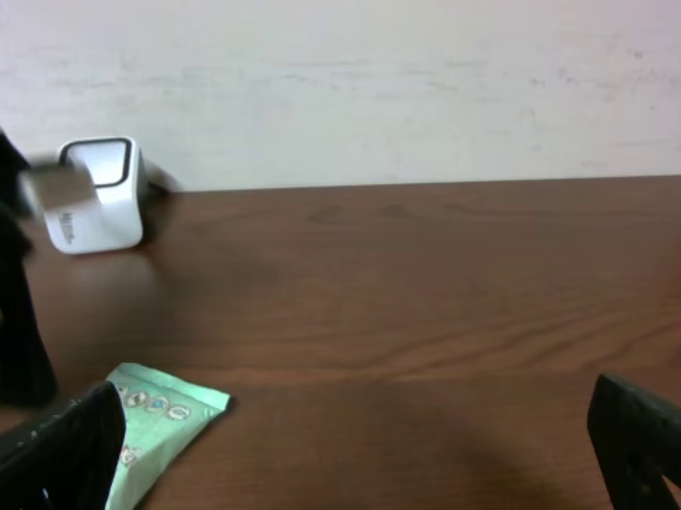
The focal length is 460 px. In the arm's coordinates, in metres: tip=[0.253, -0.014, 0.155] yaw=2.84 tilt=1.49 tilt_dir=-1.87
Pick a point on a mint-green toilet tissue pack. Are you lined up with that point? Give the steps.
Mint-green toilet tissue pack: pixel (170, 405)
Going straight down, the gripper lands: below the picture
Gap right in the picture ≈ -0.108 m
Gap up in the picture ≈ 0.122 m
Picture right, in the arm's axes = (cos(yaw), sin(yaw)) = (cos(2.84), sin(2.84)) = (-0.955, 0.297)
Picture up, in the arm's axes = (-sin(yaw), cos(yaw)) = (-0.297, -0.955)
Move = gap right × picture right + gap up × picture up = -0.108 × (-0.955, 0.297) + 0.122 × (-0.297, -0.955) = (0.067, -0.149) m
New position = tip + move = (0.253, -0.014) + (0.067, -0.149) = (0.320, -0.163) m
Length of the move = √(0.067² + (-0.149)²) = 0.163 m
Lined up (within 0.02 m)? 0.163 ≥ 0.02, so no
